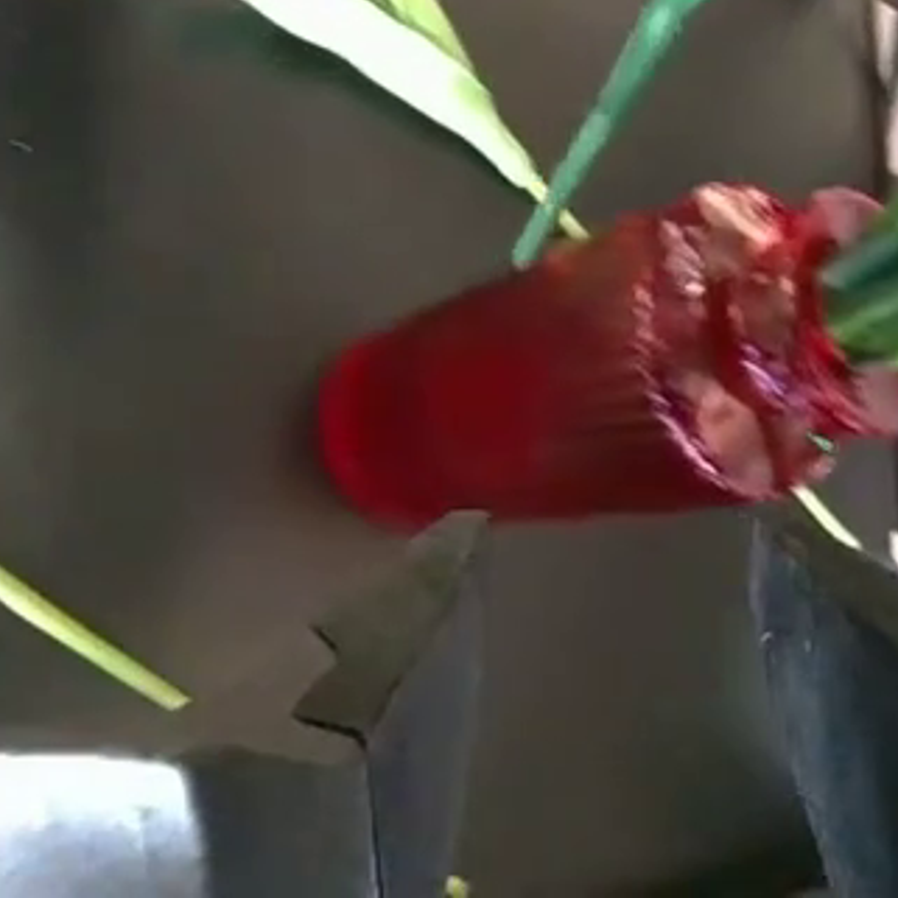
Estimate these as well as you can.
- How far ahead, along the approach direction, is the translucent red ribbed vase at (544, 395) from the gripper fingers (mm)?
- 48 millimetres
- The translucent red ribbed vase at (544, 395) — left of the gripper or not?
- yes
